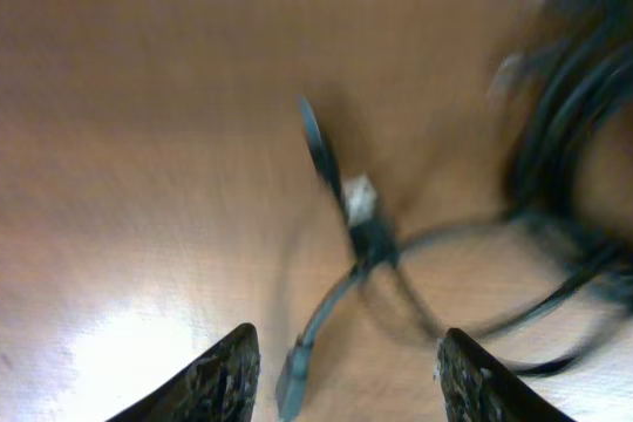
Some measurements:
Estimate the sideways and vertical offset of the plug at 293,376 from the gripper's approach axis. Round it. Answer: To line the gripper up with the plug at 293,376 in its own frame, it should move 3 centimeters left and 5 centimeters down.
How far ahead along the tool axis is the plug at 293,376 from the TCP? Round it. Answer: For the fingertips to be even with the plug at 293,376, the arm must advance 4 centimeters.
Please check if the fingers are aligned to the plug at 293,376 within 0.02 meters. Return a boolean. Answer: False
